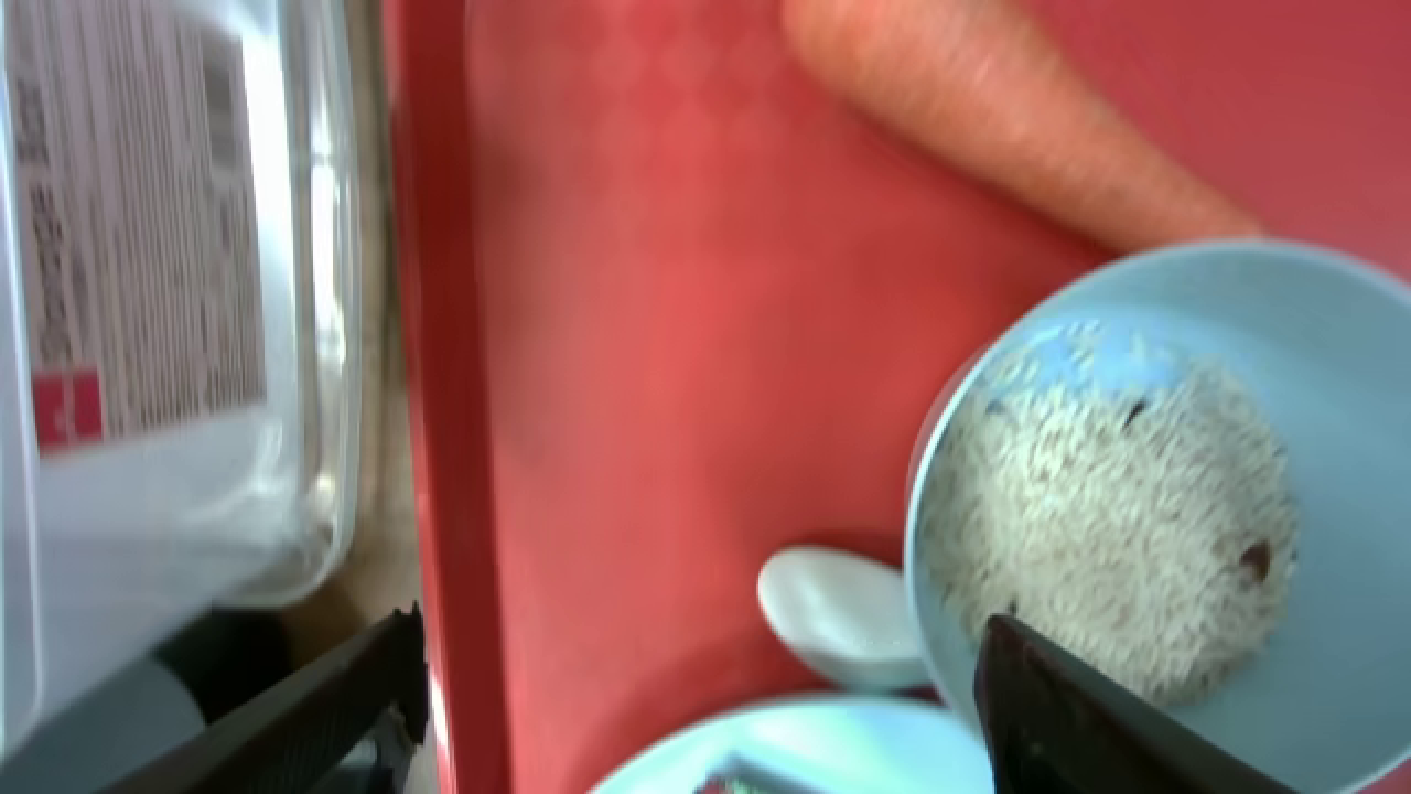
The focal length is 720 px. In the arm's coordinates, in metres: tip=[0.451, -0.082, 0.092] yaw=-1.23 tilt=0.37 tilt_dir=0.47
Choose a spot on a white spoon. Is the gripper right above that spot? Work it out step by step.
White spoon: pixel (830, 594)
Where the gripper would land: (721, 494)
Error right in the image ~ 0.029 m
Error up in the image ~ -0.024 m
Image right, in the arm's axes = (cos(yaw), sin(yaw)) = (cos(-1.23), sin(-1.23)) = (0.334, -0.942)
Image up, in the arm's axes = (-sin(yaw), cos(yaw)) = (0.942, 0.334)
Move = error right * image right + error up * image up = 0.029 * (0.334, -0.942) + (-0.024) * (0.942, 0.334) = (-0.013, -0.035) m
Goal = tip + move = (0.451, -0.082) + (-0.013, -0.035) = (0.438, -0.117) m
Length of the move = sqrt((-0.013)**2 + (-0.035)**2) = 0.037 m
Lined up (within 0.02 m)? 0.037 >= 0.02, so no
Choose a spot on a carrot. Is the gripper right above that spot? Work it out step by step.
Carrot: pixel (953, 67)
Where the gripper would land: (721, 494)
Error right in the image ~ 0.047 m
Error up in the image ~ 0.098 m
Image right, in the arm's axes = (cos(yaw), sin(yaw)) = (cos(-1.23), sin(-1.23)) = (0.334, -0.942)
Image up, in the arm's axes = (-sin(yaw), cos(yaw)) = (0.942, 0.334)
Move = error right * image right + error up * image up = 0.047 * (0.334, -0.942) + 0.098 * (0.942, 0.334) = (0.108, -0.012) m
Goal = tip + move = (0.451, -0.082) + (0.108, -0.012) = (0.559, -0.094) m
Length of the move = sqrt(0.108**2 + (-0.012)**2) = 0.109 m
Lined up (within 0.02 m)? 0.109 >= 0.02, so no
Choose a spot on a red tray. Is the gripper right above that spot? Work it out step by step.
Red tray: pixel (713, 279)
Where the gripper would land: (721, 494)
Error right in the image ~ -0.003 m
Error up in the image ~ 0.056 m
Image right, in the arm's axes = (cos(yaw), sin(yaw)) = (cos(-1.23), sin(-1.23)) = (0.334, -0.942)
Image up, in the arm's axes = (-sin(yaw), cos(yaw)) = (0.942, 0.334)
Move = error right * image right + error up * image up = -0.003 * (0.334, -0.942) + 0.056 * (0.942, 0.334) = (0.052, 0.022) m
Goal = tip + move = (0.451, -0.082) + (0.052, 0.022) = (0.503, -0.060) m
Length of the move = sqrt(0.052**2 + 0.022**2) = 0.056 m
Lined up (within 0.02 m)? 0.056 >= 0.02, so no
